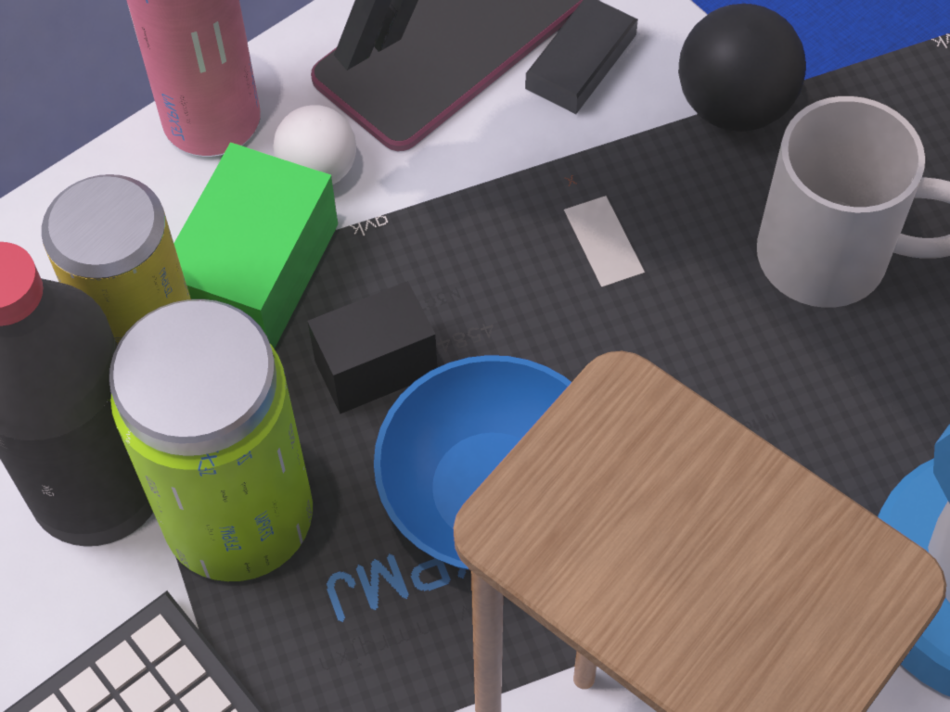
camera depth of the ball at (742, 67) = 864 mm
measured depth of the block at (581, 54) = 923 mm
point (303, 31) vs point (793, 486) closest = point (793, 486)
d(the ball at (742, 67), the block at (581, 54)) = 99 mm
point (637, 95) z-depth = 930 mm
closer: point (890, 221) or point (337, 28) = point (890, 221)
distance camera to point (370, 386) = 827 mm
